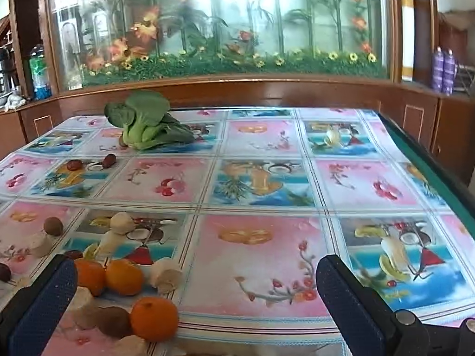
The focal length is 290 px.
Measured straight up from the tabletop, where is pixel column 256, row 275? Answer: 0 mm
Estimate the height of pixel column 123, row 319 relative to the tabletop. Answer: 16 mm
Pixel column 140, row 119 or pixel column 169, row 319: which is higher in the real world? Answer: pixel column 140, row 119
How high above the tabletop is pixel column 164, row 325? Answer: 21 mm
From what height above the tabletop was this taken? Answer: 185 mm
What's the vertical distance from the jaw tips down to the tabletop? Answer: 93 mm
